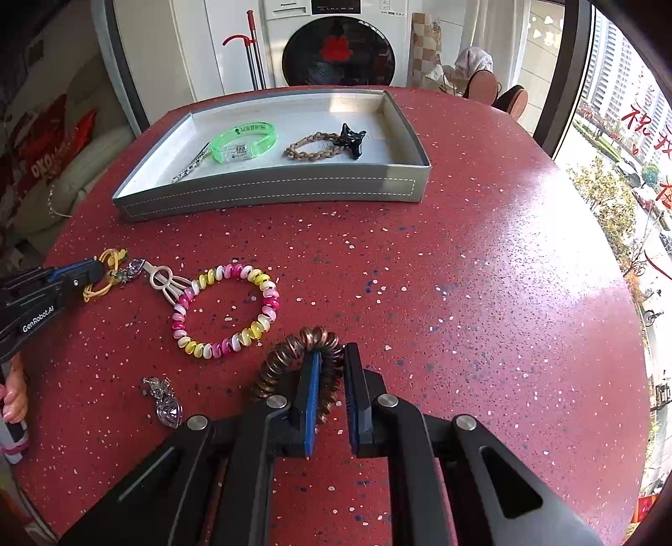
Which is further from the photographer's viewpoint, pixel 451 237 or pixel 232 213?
pixel 232 213

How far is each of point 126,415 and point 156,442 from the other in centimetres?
3.1

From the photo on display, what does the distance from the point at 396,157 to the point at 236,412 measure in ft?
0.808

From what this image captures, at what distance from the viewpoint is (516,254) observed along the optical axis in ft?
0.543

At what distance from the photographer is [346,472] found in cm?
10.3

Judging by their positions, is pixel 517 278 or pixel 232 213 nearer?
pixel 517 278

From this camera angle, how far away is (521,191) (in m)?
0.208

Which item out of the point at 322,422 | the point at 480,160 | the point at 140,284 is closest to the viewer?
the point at 322,422

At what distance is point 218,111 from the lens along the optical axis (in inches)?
11.31

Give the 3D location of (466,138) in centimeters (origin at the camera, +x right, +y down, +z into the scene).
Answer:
(18.2, -19.6, 26.5)

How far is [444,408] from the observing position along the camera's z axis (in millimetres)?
117

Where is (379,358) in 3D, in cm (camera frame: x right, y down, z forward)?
(2.7, 3.9, 13.3)

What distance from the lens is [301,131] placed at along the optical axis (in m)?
0.260

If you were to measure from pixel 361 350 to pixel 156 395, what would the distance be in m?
0.123

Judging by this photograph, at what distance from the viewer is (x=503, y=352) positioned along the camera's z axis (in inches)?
5.07

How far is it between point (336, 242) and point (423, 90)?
0.439 metres

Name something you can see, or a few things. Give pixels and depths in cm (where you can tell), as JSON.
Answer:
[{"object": "beige clip", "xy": [166, 286], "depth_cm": 15.8}, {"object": "brown spiral hair tie", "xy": [294, 357]}, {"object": "small silver trinket", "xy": [164, 403], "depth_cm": 11.5}]

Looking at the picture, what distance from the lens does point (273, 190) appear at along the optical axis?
0.607ft
